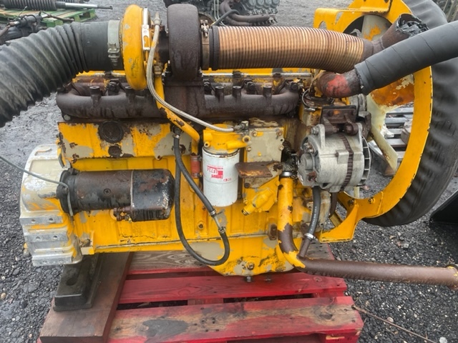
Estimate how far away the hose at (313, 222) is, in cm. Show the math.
Opposite edges: (318, 186), (303, 257)
Real span ≈ 25.7 cm
Span in pixels = √((318 - 303)² + (257 - 186)²) = 73 px
Focal length ≈ 340 px
Distance = focal length · real span / span in pixels = 340 · 25.7 / 73 = 119.7 cm
